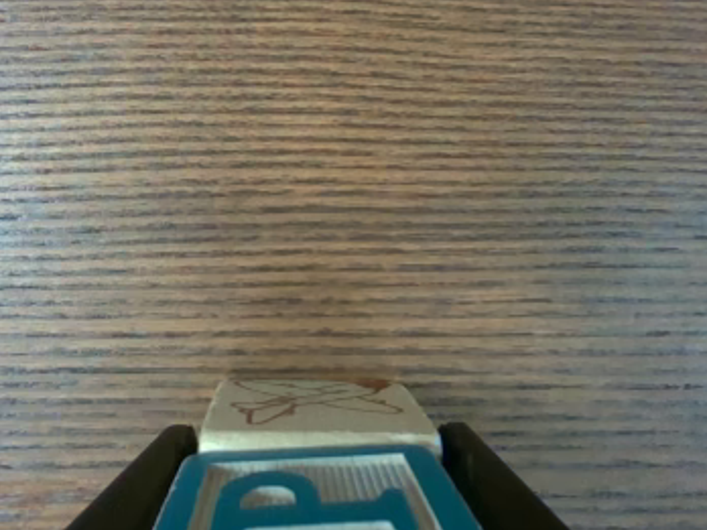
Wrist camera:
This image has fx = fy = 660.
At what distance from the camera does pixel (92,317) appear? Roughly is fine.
Pixel (92,317) lies at roughly 108 mm from the camera.
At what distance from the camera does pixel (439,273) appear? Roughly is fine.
The distance between the lens and pixel (439,273) is 113 mm.
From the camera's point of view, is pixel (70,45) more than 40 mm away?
Yes.
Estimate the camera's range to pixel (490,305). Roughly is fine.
Along the camera's viewing axis, pixel (490,305) is 114 mm out.
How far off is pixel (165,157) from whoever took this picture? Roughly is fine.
Measured from the camera, pixel (165,157) is 107 mm away.
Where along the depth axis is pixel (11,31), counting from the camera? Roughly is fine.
Looking through the camera, pixel (11,31) is about 103 mm away.
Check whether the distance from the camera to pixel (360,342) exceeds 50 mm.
Yes.
